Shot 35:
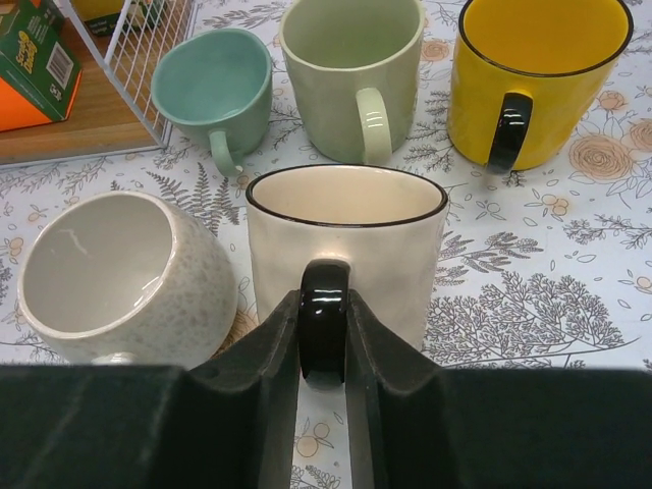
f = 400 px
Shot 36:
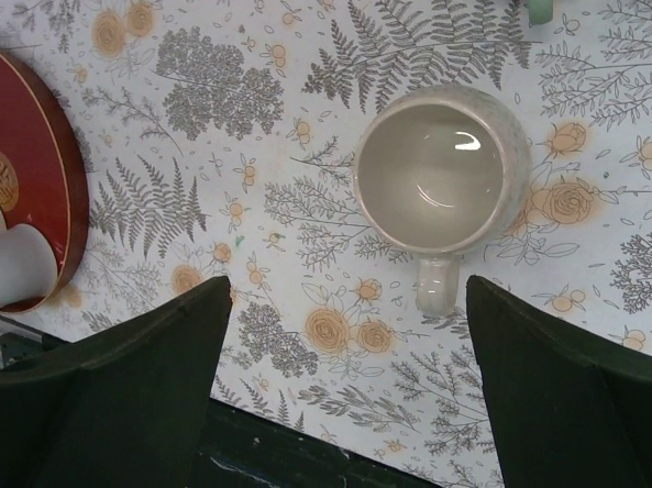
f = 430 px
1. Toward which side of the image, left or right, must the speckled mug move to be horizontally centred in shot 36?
left
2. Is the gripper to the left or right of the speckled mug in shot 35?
right
